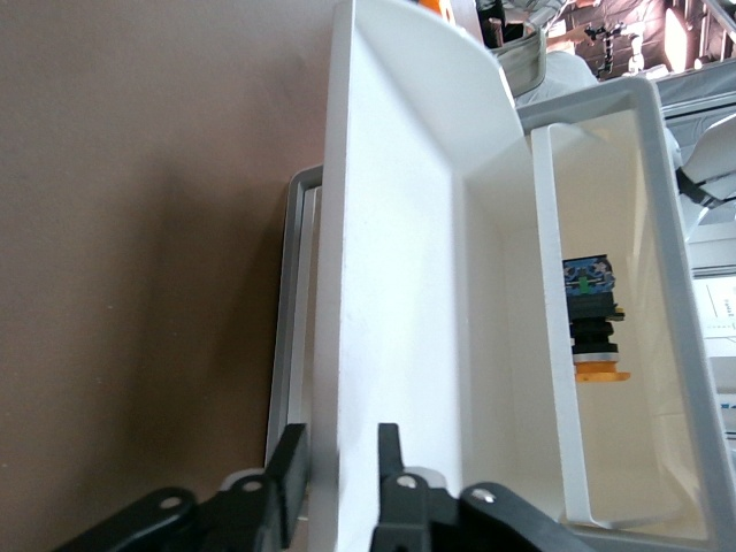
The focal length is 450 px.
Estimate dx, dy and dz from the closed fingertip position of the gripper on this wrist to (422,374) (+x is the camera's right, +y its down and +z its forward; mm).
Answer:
(39, -11, 83)

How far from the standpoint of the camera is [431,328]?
264 mm

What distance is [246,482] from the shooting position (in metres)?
0.118

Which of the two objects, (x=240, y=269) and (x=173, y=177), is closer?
(x=173, y=177)

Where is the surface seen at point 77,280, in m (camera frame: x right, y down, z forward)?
(-0.152, -0.001, 0.229)

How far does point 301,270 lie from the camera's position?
1.179ft

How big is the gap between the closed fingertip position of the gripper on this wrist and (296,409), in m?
0.172

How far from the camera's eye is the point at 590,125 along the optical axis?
1.004 ft

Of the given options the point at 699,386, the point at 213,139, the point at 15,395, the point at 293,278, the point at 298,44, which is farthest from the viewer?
the point at 298,44

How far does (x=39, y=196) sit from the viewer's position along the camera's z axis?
21.7cm

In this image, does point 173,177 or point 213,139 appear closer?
point 173,177

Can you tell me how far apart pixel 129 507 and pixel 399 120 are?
9.04 inches

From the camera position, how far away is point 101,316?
0.238 metres

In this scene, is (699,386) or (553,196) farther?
(553,196)

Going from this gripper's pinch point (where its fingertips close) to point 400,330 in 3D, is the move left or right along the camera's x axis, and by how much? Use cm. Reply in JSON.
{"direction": "right", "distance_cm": 2.6}

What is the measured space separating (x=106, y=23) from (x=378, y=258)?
0.212 m

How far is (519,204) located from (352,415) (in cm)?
24.8

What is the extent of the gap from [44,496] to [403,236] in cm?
21.6

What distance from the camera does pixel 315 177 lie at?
37.8 centimetres

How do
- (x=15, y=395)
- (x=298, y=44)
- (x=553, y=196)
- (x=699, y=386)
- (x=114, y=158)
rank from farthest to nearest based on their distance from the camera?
(x=298, y=44)
(x=553, y=196)
(x=114, y=158)
(x=699, y=386)
(x=15, y=395)

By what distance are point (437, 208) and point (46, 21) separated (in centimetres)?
23.8

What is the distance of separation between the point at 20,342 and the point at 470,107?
0.273 m

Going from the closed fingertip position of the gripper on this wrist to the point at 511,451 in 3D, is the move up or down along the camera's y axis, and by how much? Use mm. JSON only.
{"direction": "down", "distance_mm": 65}

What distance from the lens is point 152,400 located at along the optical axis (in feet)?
0.848

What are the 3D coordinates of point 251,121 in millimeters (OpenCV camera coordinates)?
(-98, -130, 361)

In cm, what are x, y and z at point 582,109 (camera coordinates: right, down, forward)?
(14.2, -11.5, 29.8)

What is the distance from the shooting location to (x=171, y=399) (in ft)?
0.886
